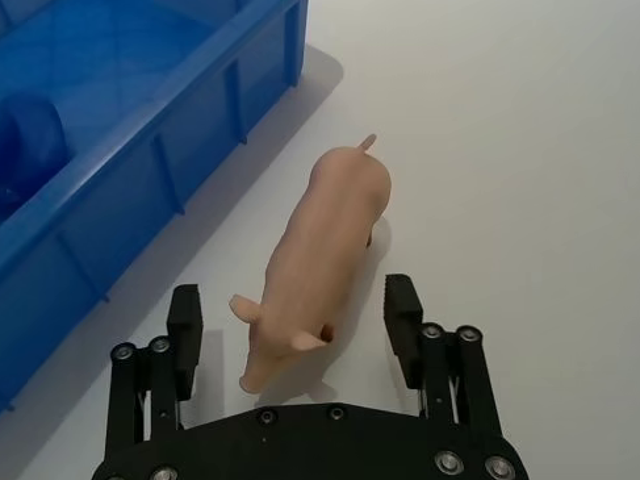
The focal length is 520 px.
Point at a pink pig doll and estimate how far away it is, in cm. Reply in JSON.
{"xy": [322, 246], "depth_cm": 16.6}
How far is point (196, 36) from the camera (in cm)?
29.1
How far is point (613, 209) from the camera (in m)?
0.23
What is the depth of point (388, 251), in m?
0.22
